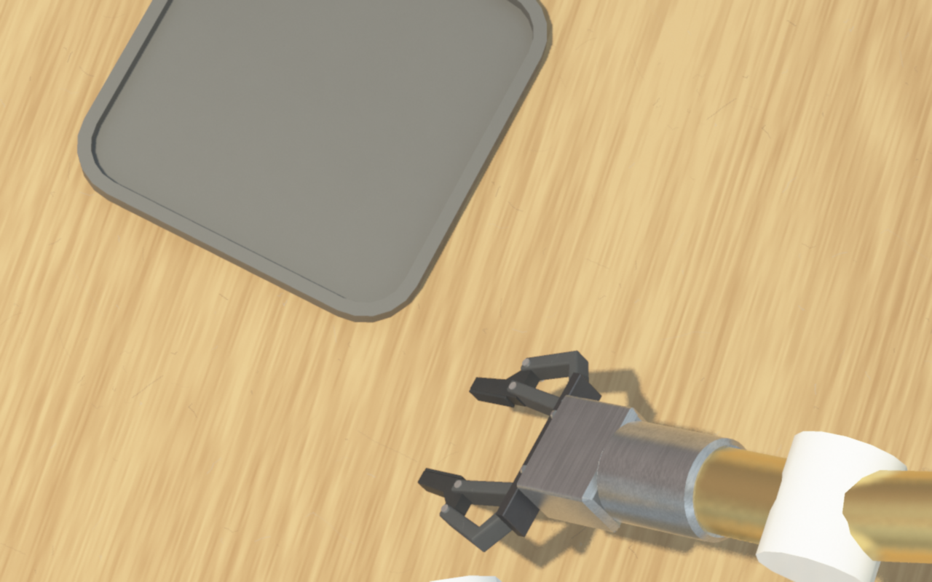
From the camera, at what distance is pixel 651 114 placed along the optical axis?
7.041 feet

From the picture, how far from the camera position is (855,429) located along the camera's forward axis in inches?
82.59

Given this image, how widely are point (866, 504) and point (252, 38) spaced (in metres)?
0.539

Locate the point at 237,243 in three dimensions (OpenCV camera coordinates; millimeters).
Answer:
(-129, -27, 2117)

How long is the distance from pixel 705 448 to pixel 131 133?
44.4 centimetres

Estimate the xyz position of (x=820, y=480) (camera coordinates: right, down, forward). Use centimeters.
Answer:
(16.9, 9.1, 179.9)

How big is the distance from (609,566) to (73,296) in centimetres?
33.6

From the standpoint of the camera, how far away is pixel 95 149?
2.130 m

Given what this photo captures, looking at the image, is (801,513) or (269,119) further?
(269,119)

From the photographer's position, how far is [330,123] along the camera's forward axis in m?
2.137

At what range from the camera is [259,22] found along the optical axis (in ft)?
7.064

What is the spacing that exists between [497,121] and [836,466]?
1.340 feet

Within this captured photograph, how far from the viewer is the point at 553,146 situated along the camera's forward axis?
7.020ft

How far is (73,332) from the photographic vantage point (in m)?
2.104

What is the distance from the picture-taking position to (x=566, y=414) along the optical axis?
6.371 ft

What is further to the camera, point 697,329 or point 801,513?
point 697,329

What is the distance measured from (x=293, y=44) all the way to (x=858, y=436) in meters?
0.390

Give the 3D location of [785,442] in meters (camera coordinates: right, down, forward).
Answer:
(0.178, 0.084, 2.095)

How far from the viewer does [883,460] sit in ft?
5.917

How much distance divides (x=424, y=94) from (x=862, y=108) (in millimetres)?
250

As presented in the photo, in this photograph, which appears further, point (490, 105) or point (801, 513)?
point (490, 105)
